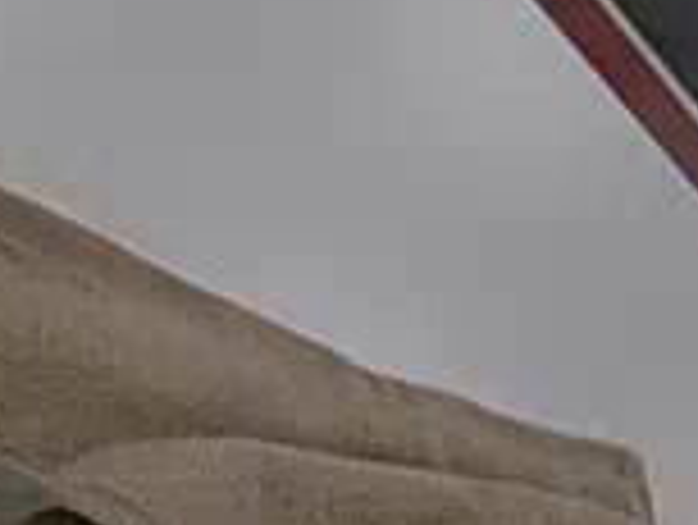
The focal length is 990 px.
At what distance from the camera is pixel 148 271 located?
0.293m

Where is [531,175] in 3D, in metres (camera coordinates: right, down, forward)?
(0.086, -0.043, 0.492)

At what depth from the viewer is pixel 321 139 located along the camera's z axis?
38.3 cm

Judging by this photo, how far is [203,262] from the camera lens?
31.2cm

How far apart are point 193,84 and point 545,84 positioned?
262mm

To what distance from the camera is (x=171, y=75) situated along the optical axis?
1.099 ft

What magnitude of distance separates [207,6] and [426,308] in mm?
142

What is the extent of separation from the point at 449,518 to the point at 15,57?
0.200 m

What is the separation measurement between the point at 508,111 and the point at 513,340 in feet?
0.443

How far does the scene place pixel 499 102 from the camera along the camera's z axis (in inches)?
19.67

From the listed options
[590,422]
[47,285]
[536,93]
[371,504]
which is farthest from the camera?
[536,93]

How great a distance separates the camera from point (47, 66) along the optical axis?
29.5 cm

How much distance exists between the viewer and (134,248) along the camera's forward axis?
11.51 inches

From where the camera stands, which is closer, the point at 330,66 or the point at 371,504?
the point at 371,504

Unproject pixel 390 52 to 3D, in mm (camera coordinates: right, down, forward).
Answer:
(17, -95, 445)

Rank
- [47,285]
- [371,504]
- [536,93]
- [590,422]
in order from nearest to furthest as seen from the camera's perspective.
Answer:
1. [47,285]
2. [371,504]
3. [590,422]
4. [536,93]

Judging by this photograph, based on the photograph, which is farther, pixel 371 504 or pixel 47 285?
pixel 371 504

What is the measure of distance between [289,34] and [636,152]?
27.6 centimetres

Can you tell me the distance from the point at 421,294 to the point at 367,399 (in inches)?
2.47

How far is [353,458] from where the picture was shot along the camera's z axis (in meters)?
0.324

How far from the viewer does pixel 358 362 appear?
0.347m

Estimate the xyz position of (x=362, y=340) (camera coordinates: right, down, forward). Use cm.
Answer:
(0.3, 2.7, 35.4)

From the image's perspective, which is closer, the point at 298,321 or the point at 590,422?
the point at 298,321
